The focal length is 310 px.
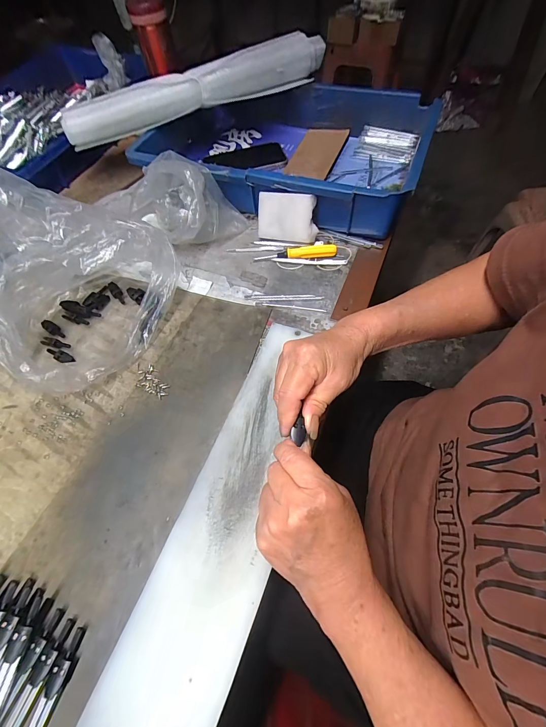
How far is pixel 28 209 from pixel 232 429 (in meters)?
0.325

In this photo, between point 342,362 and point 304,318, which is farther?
point 304,318

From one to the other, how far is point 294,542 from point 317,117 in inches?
26.29

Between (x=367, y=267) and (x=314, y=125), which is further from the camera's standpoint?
(x=314, y=125)

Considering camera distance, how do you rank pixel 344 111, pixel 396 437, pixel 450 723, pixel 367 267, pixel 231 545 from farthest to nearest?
1. pixel 344 111
2. pixel 367 267
3. pixel 396 437
4. pixel 231 545
5. pixel 450 723

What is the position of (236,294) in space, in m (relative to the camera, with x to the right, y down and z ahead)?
(-0.050, -0.094, 0.429)

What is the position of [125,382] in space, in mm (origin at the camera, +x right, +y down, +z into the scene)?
(-174, 22, 371)

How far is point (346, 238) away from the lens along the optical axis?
46.0 cm

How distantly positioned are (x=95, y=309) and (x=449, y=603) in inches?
18.25

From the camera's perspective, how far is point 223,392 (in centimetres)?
35.5

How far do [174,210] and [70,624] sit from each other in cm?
46.3

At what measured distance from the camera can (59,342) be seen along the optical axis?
1.275 feet

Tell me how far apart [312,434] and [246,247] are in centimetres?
32.3

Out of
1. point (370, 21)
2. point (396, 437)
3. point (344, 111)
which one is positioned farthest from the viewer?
point (370, 21)

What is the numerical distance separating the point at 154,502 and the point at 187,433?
0.071 m

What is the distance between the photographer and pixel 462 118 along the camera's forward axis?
61.76 inches

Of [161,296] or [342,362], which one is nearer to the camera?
[342,362]

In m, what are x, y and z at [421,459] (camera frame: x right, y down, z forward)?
(0.131, 0.084, 0.277)

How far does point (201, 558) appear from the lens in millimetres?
271

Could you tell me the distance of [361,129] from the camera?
56.1 cm

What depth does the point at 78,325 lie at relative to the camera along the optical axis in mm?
408

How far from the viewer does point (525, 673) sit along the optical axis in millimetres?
148

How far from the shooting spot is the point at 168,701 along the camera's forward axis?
0.747 ft
